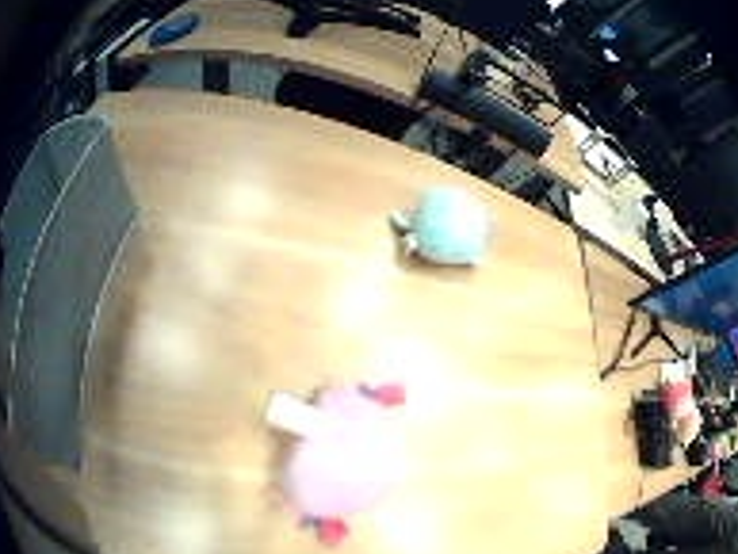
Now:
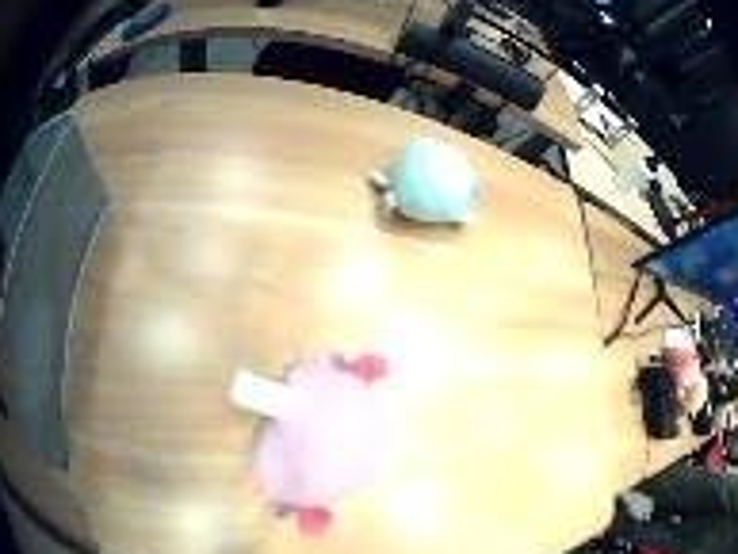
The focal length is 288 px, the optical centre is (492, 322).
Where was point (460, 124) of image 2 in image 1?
[469, 164]
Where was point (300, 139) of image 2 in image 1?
[326, 175]
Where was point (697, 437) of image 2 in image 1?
[691, 467]
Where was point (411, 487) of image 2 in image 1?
[420, 506]
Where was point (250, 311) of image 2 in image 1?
[278, 336]
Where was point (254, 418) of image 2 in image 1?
[282, 436]
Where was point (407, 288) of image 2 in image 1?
[422, 322]
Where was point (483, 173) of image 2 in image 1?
[494, 218]
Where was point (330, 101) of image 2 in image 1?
[355, 140]
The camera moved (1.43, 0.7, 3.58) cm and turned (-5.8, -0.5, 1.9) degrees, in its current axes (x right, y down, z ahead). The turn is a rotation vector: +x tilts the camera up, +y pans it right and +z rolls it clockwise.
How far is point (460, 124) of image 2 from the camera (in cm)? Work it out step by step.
Same point in image 1: (469, 164)
Lens distortion: too large to triangulate
Depth by eye ≈ 107.0 cm
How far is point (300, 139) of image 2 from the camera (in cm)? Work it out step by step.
Same point in image 1: (326, 175)
Lens distortion: too large to triangulate
Depth by eye ≈ 31.1 cm
